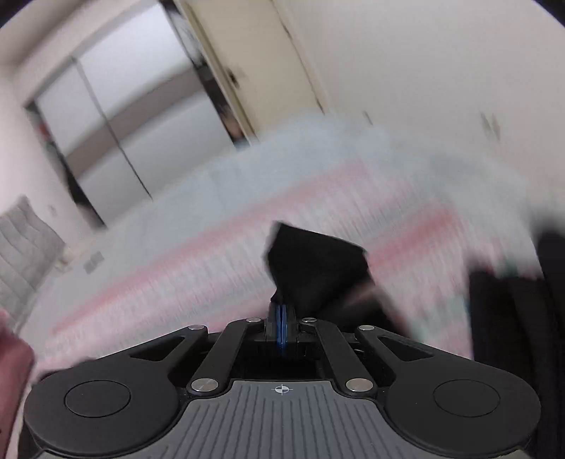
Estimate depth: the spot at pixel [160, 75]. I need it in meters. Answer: That's 1.525 m.
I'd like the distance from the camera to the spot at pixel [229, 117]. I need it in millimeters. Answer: Approximately 1800 mm.
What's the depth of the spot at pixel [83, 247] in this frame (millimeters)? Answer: Close to 1191 mm.
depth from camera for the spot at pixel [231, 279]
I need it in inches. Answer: That's 14.1 in.
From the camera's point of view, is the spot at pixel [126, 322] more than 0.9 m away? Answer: Nope.
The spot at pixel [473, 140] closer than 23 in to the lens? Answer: Nope.
